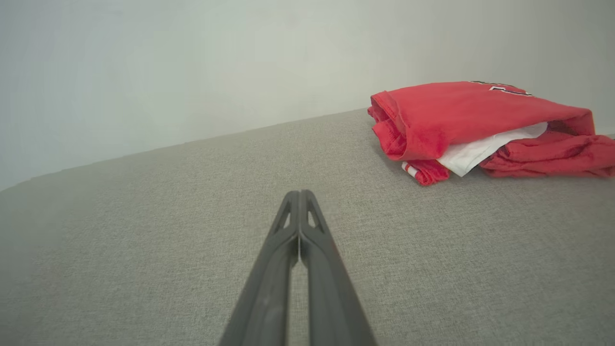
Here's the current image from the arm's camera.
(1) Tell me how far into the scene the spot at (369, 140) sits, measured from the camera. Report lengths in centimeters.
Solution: 32.3 centimeters
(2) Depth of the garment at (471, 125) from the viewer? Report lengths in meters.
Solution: 0.216 meters
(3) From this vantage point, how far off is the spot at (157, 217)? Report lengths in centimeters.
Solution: 26.2 centimeters
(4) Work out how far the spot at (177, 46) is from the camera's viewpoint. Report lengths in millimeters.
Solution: 507 millimeters
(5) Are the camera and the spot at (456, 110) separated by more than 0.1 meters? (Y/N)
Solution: Y
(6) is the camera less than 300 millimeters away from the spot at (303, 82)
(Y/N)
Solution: N
